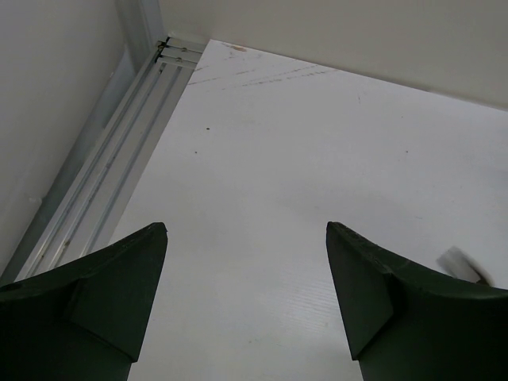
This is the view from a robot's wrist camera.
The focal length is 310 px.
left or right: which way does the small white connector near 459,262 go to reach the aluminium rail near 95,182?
Left.

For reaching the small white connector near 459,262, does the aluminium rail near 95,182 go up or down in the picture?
Down.

